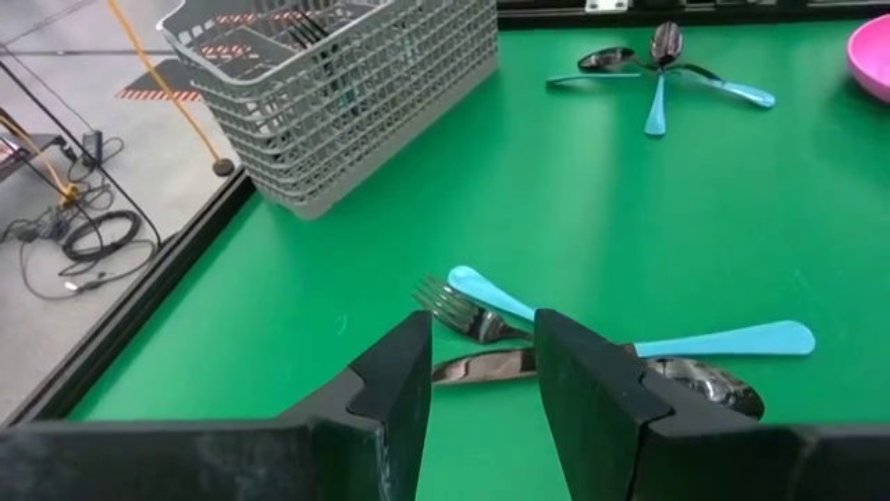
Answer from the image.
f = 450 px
Which half of the photo would you search to find the light blue handle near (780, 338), left or right?
Answer: right
Which direction in the picture, right or left, would the light blue handle travel if it were pushed directly toward the gripper?
Answer: left
